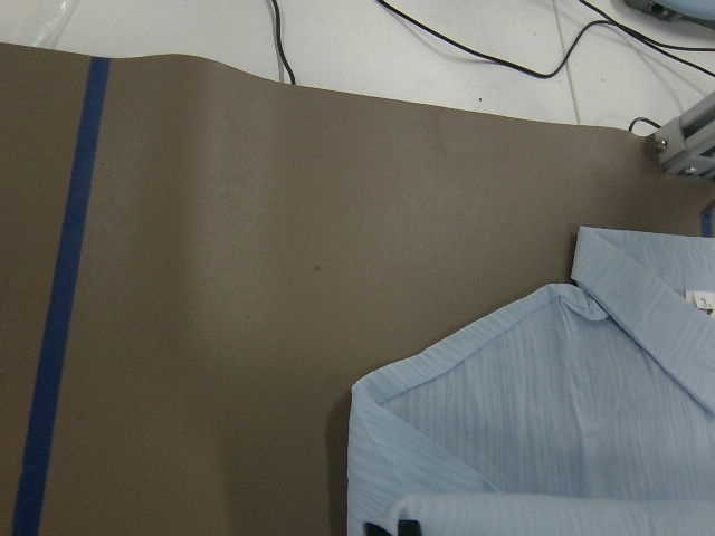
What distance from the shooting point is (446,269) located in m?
0.299

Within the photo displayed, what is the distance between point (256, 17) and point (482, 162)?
25.6cm

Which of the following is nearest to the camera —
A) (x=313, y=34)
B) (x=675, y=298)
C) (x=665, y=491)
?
(x=665, y=491)

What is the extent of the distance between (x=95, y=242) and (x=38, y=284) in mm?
31

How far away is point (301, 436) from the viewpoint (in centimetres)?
24.7

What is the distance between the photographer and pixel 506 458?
0.884 ft

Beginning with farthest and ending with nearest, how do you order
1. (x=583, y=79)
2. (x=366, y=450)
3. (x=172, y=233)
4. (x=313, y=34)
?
(x=583, y=79) → (x=313, y=34) → (x=172, y=233) → (x=366, y=450)

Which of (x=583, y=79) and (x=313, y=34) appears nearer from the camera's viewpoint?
(x=313, y=34)

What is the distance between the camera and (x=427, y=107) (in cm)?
33.5

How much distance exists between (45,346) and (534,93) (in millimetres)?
471

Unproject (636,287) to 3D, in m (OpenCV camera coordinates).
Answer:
(0.175, 0.010, 0.326)

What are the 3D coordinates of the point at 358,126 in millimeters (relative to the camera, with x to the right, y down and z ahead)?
(0, -88, 316)

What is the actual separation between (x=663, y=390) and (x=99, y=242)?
1.066 feet

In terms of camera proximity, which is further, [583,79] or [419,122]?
[583,79]

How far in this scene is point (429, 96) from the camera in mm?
477

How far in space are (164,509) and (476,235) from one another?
217 millimetres

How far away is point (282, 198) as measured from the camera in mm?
286

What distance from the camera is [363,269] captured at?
11.23 inches

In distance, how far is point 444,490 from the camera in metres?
0.245

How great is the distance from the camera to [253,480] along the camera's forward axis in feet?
0.770

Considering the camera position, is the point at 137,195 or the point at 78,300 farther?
the point at 137,195

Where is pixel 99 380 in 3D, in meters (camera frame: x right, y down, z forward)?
(-0.115, 0.049, 0.232)

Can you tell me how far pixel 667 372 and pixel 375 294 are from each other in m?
0.188
